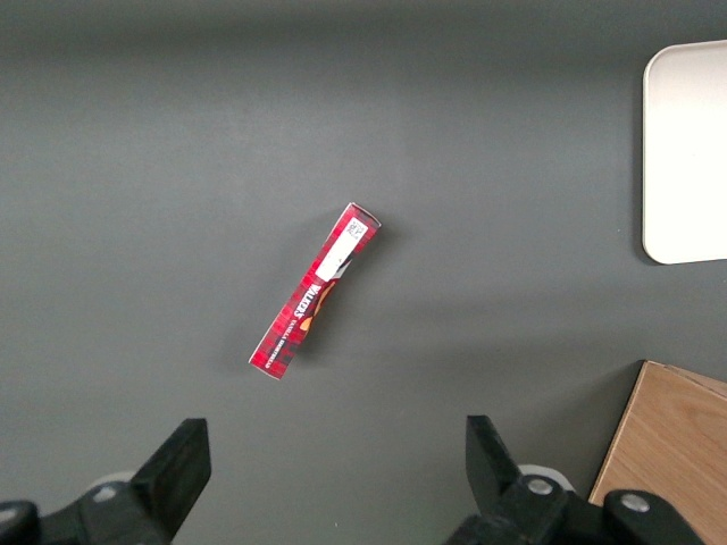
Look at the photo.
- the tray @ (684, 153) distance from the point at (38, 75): 795 millimetres
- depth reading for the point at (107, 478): 603 millimetres
